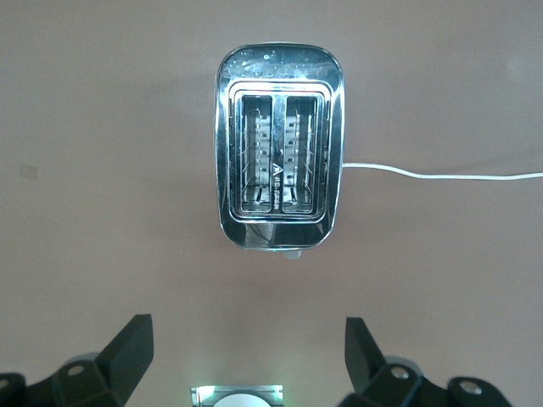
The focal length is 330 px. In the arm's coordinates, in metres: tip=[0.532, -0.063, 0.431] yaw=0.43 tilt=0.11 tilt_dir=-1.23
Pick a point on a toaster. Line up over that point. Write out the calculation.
Toaster: pixel (278, 182)
Going straight down, the gripper lands at: (265, 204)
Offset right in the image ~ 0.017 m
Offset up in the image ~ 0.031 m
Image right, in the arm's axes = (cos(yaw), sin(yaw)) = (cos(0.43), sin(0.43)) = (0.909, 0.417)
Image up, in the arm's axes = (-sin(yaw), cos(yaw)) = (-0.417, 0.909)
Move = offset right * image right + offset up * image up = 0.017 * (0.909, 0.417) + 0.031 * (-0.417, 0.909) = (0.003, 0.035) m
Goal = tip + move = (0.532, -0.063) + (0.003, 0.035) = (0.535, -0.028) m
Length of the move = sqrt(0.003**2 + 0.035**2) = 0.035 m
Lined up already (within 0.02 m)? 0.035 >= 0.02, so no
